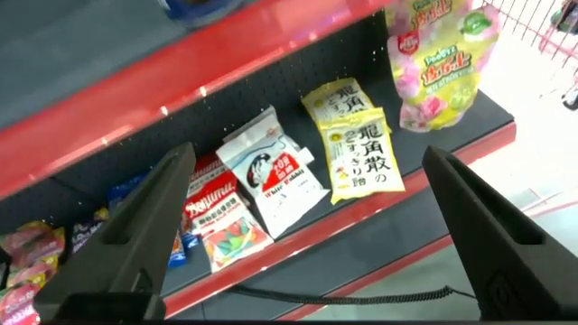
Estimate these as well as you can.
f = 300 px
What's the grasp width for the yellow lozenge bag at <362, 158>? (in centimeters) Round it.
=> Maybe 12 cm.
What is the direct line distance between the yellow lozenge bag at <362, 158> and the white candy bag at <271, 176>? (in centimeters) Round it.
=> 18 cm
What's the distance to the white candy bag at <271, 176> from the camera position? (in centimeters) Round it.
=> It's about 58 cm away.
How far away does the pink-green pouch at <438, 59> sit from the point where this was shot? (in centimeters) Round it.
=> The pink-green pouch at <438, 59> sits about 49 cm away.
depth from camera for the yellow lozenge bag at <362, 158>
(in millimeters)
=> 568 mm or so.
